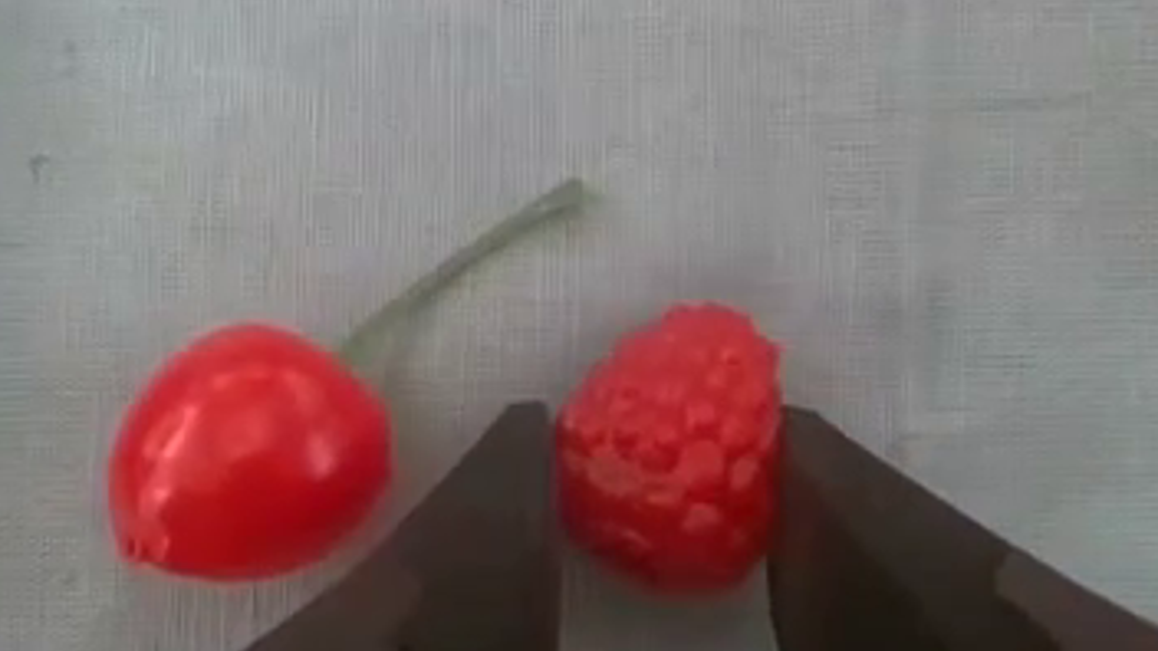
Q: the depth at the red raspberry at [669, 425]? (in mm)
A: 98 mm
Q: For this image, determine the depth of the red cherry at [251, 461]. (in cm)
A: 9.2 cm
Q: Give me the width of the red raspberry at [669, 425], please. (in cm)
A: 2.0 cm
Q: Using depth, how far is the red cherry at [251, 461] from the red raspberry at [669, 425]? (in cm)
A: 3.7 cm
